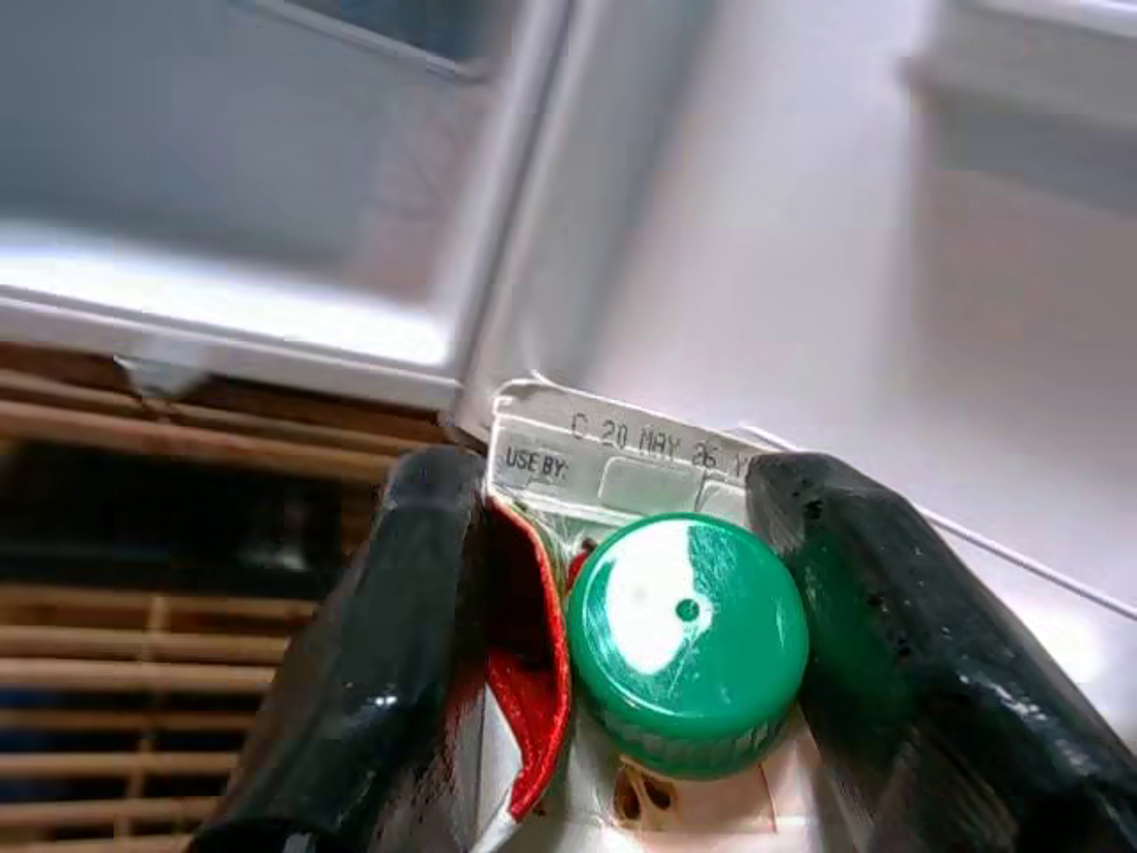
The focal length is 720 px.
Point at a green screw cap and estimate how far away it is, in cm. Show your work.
Position in the image: (684, 644)
Opposite edges: (633, 523), (753, 763)
Span in pixels = √((753 − 633)² + (763 − 523)²) = 268 px
Real span ≈ 2.9 cm
Distance = focal length × real span / span in pixels = 720 × 2.9 / 268 = 7.8 cm
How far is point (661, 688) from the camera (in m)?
0.073
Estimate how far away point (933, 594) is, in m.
0.064
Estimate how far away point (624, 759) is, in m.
0.079
